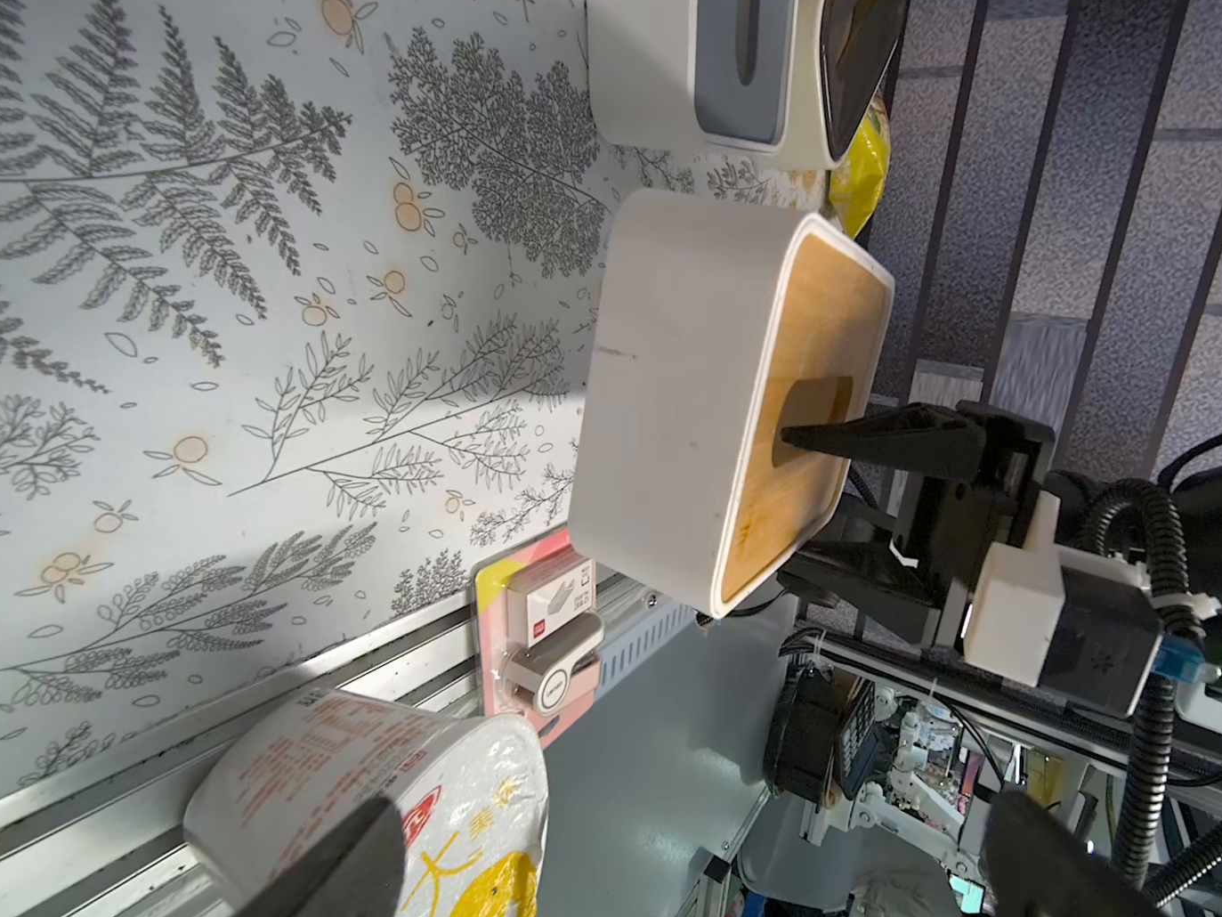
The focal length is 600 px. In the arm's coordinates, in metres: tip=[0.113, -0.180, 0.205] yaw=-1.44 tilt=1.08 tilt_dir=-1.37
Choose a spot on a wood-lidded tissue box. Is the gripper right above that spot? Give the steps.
Wood-lidded tissue box: at (675, 393)
Spot straight below the gripper: (124, 537)
Gap right in the image ≈ 0.094 m
Gap up in the image ≈ 0.035 m
Image right, in the arm's axes = (cos(yaw), sin(yaw)) = (cos(-1.44), sin(-1.44)) = (0.130, -0.991)
Image up, in the arm's axes = (-sin(yaw), cos(yaw)) = (0.991, 0.130)
Move = gap right * image right + gap up * image up = 0.094 * (0.130, -0.991) + 0.035 * (0.991, 0.130) = (0.047, -0.089) m
Goal = tip + move = (0.113, -0.180) + (0.047, -0.089) = (0.160, -0.269) m
Distance to move = sqrt(0.047^2 + (-0.089)^2) = 0.101 m
Lined up (within 0.02 m)? 0.101 >= 0.02, so no
